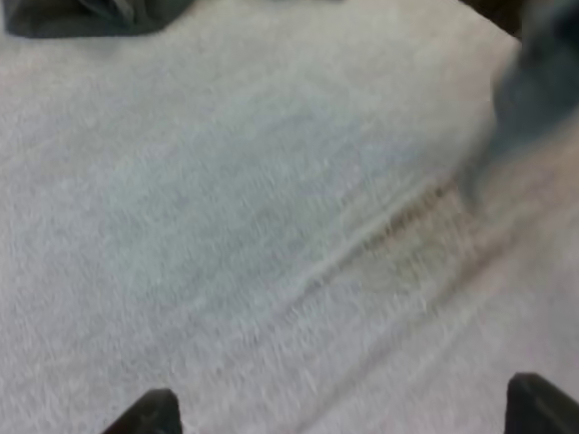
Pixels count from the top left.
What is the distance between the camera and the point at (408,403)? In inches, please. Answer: 15.2 inches
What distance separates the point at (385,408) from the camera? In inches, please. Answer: 15.1 inches
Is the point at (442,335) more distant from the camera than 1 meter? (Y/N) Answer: N
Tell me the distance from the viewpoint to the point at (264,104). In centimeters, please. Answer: 50.0 centimeters
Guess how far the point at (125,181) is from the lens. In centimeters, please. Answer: 44.4 centimeters
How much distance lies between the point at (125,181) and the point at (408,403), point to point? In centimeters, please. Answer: 24.8 centimeters
